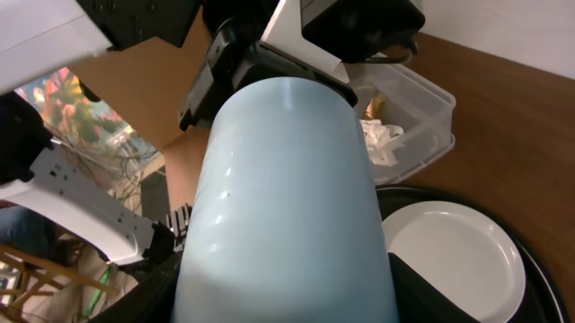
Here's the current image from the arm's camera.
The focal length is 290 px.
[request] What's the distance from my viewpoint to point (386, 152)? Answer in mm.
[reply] 468 millimeters
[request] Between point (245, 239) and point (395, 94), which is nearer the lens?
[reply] point (245, 239)
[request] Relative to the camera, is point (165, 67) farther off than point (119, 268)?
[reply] yes
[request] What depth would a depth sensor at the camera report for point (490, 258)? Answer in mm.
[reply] 378 millimeters
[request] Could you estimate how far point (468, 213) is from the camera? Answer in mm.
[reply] 415 millimeters
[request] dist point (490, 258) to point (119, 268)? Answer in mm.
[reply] 524 millimeters
